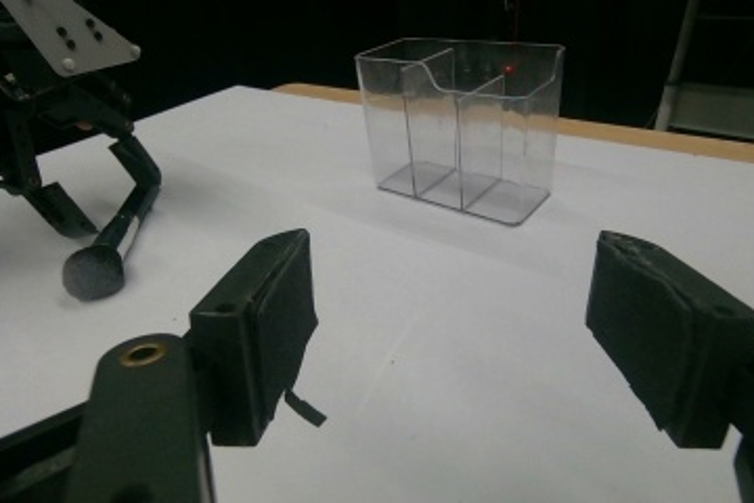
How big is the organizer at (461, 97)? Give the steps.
Actual size ≈ 13.2 cm
Opposite edges: (368, 126), (556, 135)
Size in the image = √((556 − 368)² + (135 − 126)²) = 188 px
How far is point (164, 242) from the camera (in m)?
0.327
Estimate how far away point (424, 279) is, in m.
0.268
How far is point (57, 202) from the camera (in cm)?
29.0
